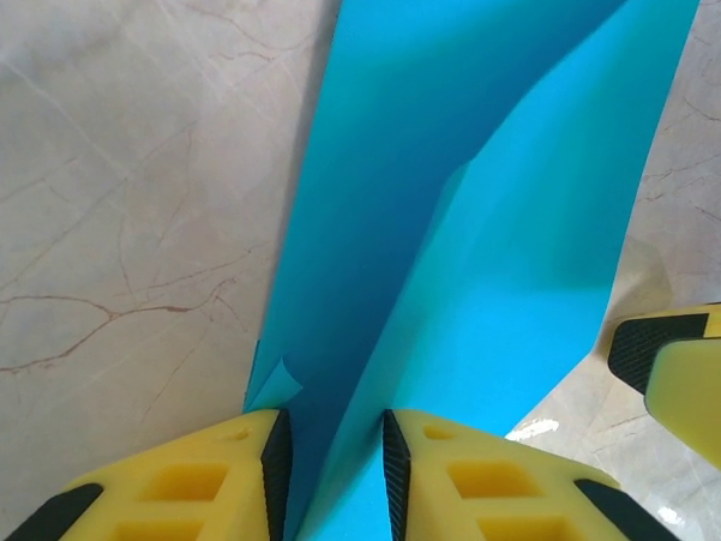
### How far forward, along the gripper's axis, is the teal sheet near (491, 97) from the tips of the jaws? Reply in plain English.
2.4 centimetres more.

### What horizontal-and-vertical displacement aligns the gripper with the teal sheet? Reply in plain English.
That's 2.9 centimetres right and 6.0 centimetres up.

